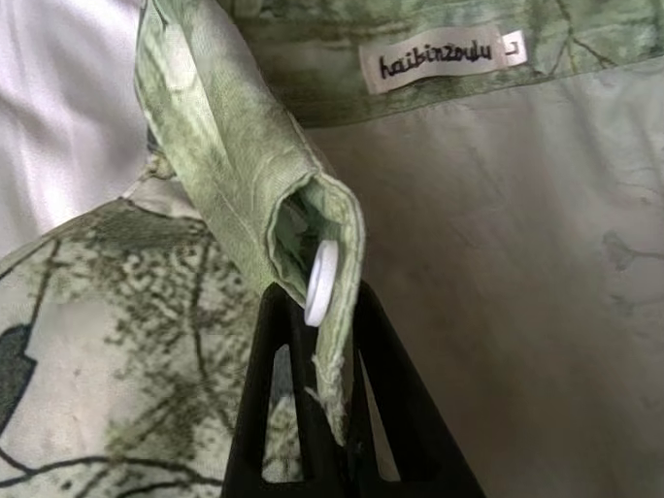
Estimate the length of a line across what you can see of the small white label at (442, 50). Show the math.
True span: about 1.6 cm
Edges: (438, 28), (447, 76)
Apparent span = sqrt((447 - 438)^2 + (76 - 28)^2) = 49 px
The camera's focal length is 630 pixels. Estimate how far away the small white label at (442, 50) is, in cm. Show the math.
Depth = focal length * true span / apparent span = 630 * 1.6 / 49 = 20.6 cm
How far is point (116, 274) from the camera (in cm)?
14.4
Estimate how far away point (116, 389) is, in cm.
13.1
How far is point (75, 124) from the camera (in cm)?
17.7
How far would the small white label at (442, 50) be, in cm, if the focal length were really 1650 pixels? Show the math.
Depth = focal length * true span / apparent span = 1650 * 1.6 / 49 = 53.9 cm
